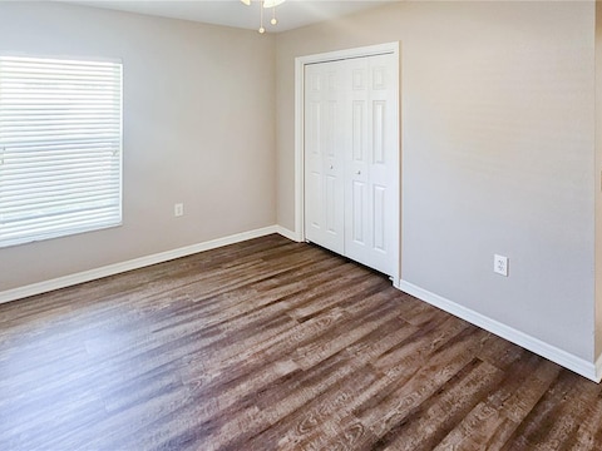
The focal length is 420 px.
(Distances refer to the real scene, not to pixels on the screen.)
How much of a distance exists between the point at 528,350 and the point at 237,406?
1784 millimetres

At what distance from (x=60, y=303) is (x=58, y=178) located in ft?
3.38

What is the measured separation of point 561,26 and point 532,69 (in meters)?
0.24

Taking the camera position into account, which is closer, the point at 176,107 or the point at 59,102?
the point at 59,102

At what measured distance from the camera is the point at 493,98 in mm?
2611

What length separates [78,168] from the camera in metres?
3.57

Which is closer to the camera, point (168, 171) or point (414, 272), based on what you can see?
point (414, 272)

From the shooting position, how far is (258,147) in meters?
4.82

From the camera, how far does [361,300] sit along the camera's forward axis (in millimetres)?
3304

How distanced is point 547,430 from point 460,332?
2.97ft

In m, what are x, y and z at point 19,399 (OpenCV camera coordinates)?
(-1.46, 0.90, 2.16)

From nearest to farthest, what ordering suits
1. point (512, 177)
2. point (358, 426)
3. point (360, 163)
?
point (358, 426)
point (512, 177)
point (360, 163)

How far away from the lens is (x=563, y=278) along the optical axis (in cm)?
239

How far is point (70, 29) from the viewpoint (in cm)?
335

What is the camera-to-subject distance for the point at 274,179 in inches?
197

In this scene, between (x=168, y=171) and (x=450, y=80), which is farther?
(x=168, y=171)

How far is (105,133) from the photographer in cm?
368

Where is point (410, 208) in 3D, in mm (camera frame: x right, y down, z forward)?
(869, -134, 3319)

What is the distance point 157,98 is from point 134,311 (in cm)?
200

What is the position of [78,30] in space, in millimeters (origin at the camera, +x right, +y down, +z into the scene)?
(-1804, -1580, 3389)

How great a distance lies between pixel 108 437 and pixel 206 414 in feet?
1.44

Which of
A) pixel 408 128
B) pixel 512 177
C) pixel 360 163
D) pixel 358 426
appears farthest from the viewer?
pixel 360 163

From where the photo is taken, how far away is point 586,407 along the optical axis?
6.76 feet
